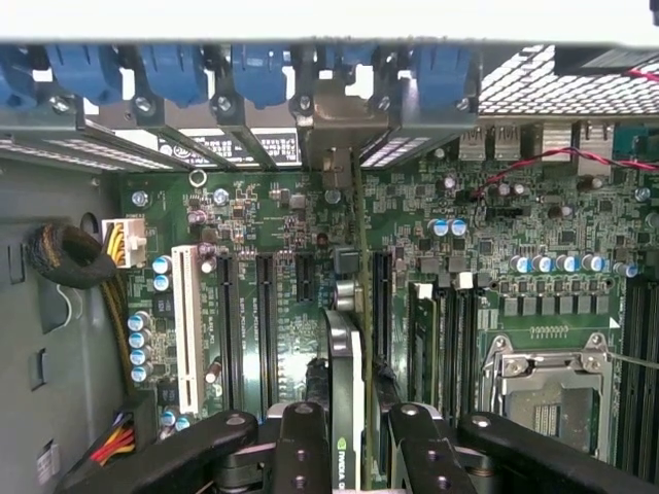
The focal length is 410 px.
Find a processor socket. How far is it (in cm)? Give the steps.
Location: (557, 391)
Edge pixels: (481, 389), (611, 397)
Size in the image = sqrt((611 - 481)**2 + (397 - 389)**2) = 130 px
Physical size ~ 7.7 cm
Distance from the camera = focal length * physical size / size in the image = 410 * 7.7 / 130 = 24.3 cm
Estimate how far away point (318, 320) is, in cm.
22.0
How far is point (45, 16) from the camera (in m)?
0.061
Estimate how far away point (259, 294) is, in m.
0.218
